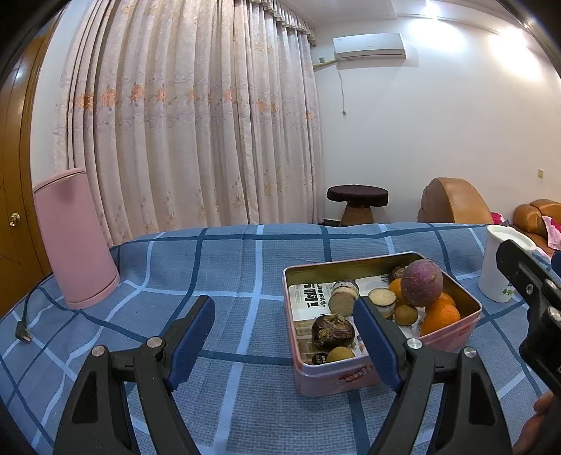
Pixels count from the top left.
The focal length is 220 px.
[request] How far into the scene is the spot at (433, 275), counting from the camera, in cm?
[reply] It's roughly 17.5 centimetres from the lens.
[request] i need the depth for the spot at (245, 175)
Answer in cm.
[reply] Somewhere near 145.1 centimetres.
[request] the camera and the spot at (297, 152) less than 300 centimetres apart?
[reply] yes
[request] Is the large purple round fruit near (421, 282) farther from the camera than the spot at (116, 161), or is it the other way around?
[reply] The spot at (116, 161), it's more distant.
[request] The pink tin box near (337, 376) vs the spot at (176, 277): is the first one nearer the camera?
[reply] yes
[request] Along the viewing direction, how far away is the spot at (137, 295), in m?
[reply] Depth: 0.286 metres.
